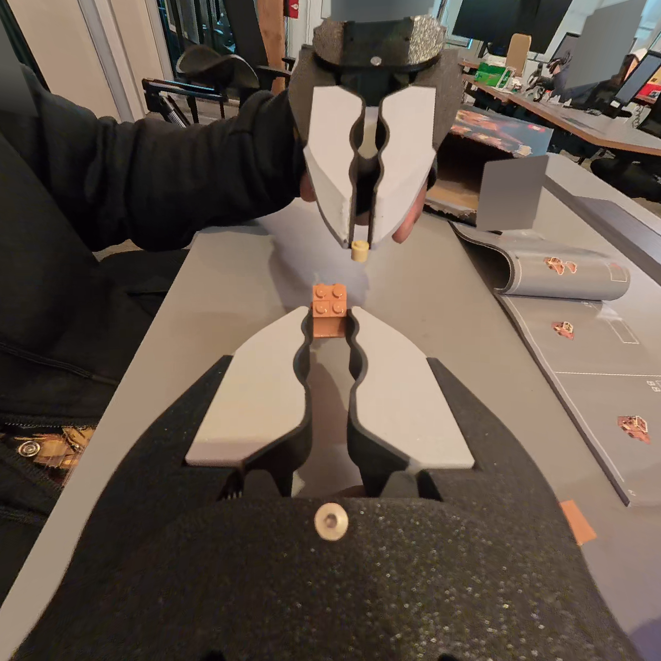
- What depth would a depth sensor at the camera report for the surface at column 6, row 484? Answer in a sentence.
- The surface at column 6, row 484 sits 150 mm from the camera.
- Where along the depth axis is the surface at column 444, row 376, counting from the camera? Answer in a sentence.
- The scene depth at the surface at column 444, row 376 is 88 mm.
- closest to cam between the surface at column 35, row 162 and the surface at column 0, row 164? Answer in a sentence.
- Between the surface at column 35, row 162 and the surface at column 0, row 164, the lens is nearest to the surface at column 0, row 164.
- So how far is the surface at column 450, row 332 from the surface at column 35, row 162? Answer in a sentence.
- As the crow flies, the surface at column 450, row 332 to the surface at column 35, row 162 is 386 mm.
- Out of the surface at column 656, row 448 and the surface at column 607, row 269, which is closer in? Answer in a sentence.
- In the comparison between the surface at column 656, row 448 and the surface at column 607, row 269, the closer to the camera is the surface at column 656, row 448.
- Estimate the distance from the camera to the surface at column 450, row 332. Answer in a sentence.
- The range from the camera to the surface at column 450, row 332 is 251 mm.
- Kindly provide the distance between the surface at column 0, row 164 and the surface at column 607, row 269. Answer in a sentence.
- Going straight from the surface at column 0, row 164 to the surface at column 607, row 269 covers 517 mm.
